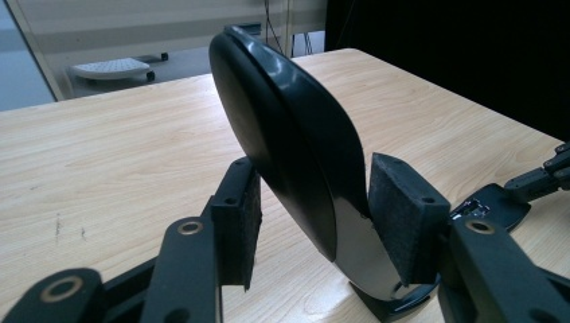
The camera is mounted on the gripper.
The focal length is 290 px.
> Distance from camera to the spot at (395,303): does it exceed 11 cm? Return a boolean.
True
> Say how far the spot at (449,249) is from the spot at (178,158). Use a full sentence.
Taking depth into account, the spot at (449,249) and the spot at (178,158) are 35 cm apart.
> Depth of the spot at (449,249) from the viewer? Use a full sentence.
Measured from the camera, the spot at (449,249) is 7 cm away.
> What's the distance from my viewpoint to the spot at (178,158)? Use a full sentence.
Seen from the camera, the spot at (178,158) lies at a depth of 37 cm.
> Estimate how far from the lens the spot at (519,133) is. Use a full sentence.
The distance from the camera to the spot at (519,133) is 46 cm.
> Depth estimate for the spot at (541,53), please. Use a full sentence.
From the viewpoint of this photo, the spot at (541,53) is 83 cm away.
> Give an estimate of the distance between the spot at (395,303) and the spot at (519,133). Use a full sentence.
The Euclidean distance from the spot at (395,303) to the spot at (519,133) measures 40 cm.
